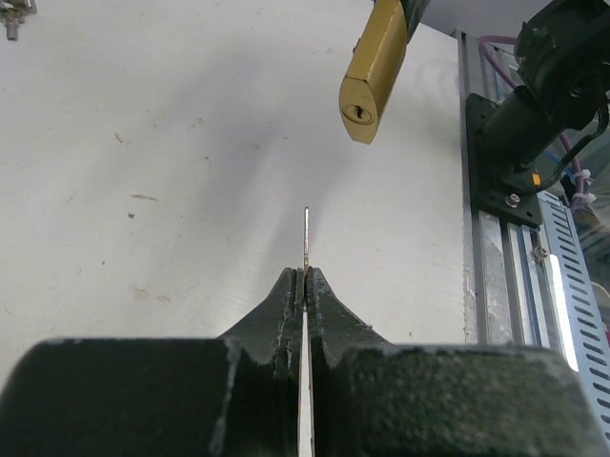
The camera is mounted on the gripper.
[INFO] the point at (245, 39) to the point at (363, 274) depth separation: 131 mm
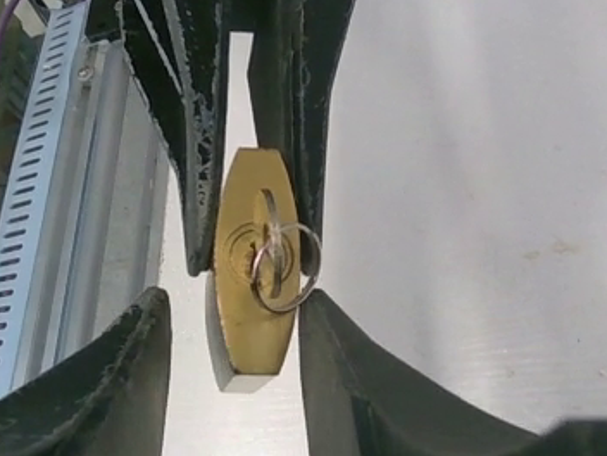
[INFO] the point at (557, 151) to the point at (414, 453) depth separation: 267 mm
